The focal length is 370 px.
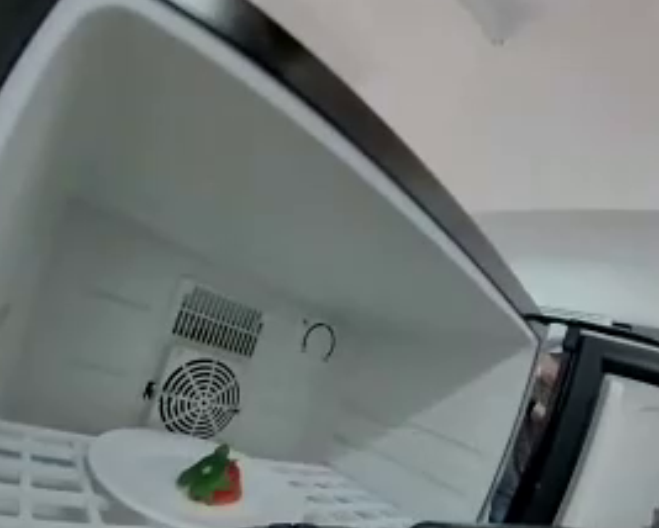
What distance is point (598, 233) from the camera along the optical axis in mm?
1773

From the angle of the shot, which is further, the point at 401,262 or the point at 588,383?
the point at 588,383

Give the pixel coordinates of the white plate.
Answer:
[141,462]

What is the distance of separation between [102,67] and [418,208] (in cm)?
13.8

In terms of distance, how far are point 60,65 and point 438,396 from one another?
1.167 feet

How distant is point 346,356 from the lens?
42.7cm

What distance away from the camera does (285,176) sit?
164mm

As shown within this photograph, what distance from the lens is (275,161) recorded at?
6.11 inches

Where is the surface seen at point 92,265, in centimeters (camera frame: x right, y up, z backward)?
(-18.0, 0.5, -25.6)

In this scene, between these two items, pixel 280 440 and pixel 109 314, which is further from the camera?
pixel 280 440

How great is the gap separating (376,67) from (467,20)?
28.84 inches

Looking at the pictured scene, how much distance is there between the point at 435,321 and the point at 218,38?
277 mm

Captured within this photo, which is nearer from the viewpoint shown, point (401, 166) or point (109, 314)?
point (401, 166)

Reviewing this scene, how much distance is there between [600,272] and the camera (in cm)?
180.5

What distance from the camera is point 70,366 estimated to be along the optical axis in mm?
240

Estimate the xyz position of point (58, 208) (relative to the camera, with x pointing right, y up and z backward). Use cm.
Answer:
(-18.8, 4.7, -22.7)

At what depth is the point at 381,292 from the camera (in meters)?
0.290

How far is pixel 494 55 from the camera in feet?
8.131
